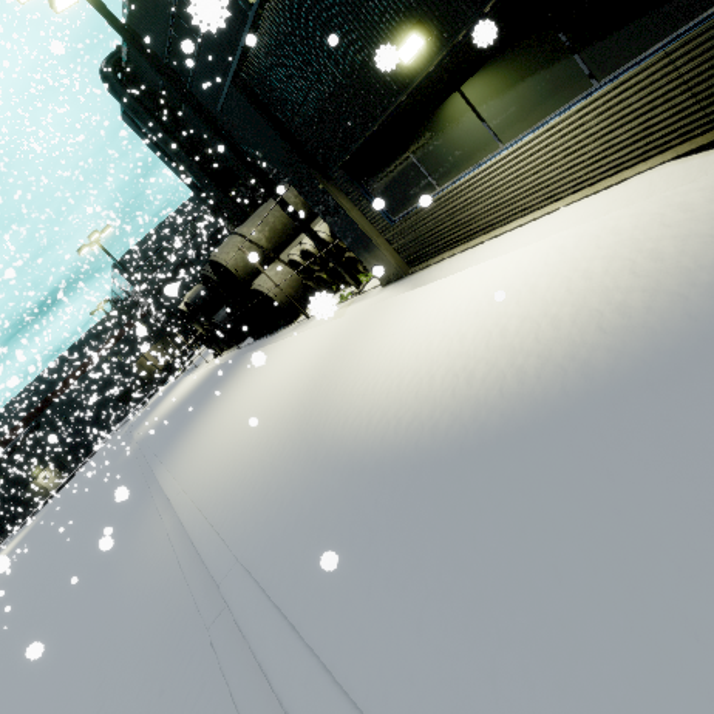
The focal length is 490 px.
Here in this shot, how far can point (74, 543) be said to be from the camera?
55.8 ft

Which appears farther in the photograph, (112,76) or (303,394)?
(112,76)

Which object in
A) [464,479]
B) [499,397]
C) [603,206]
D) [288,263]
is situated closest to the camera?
[464,479]

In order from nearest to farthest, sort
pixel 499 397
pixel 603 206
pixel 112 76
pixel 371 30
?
pixel 499 397 < pixel 603 206 < pixel 371 30 < pixel 112 76

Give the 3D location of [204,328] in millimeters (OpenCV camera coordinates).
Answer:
(-8667, -1626, 27423)

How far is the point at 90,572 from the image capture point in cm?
1180

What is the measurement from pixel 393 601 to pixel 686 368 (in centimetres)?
232

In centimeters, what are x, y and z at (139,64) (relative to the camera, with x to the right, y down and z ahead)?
(-1173, -1576, 2565)

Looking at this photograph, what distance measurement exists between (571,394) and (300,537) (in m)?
2.88

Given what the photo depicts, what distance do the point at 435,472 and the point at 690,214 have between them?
301cm

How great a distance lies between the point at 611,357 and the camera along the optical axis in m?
3.63

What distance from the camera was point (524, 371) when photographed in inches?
167

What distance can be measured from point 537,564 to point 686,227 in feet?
10.1

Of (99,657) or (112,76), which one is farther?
(112,76)

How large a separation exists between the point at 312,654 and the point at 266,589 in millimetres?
1260

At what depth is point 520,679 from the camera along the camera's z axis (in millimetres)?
2361

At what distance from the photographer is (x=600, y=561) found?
8.32ft

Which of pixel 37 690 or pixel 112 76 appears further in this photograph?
pixel 112 76

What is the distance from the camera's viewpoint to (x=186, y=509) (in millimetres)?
8560

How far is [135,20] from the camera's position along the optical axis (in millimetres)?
23084

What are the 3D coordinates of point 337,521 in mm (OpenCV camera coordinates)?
(-193, 1523, 4604)

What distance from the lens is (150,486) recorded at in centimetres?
1417

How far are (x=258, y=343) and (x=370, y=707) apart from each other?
17872 millimetres
